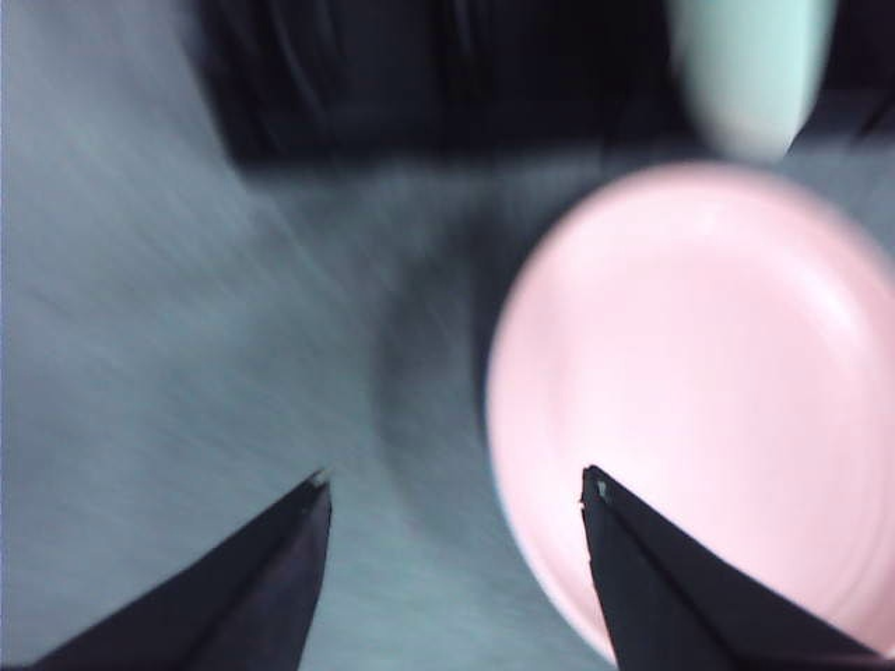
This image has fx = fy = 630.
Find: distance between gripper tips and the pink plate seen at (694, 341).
~18.8 centimetres
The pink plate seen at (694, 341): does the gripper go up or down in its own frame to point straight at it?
down
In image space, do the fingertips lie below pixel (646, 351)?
yes
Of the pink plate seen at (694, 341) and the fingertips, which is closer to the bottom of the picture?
the fingertips
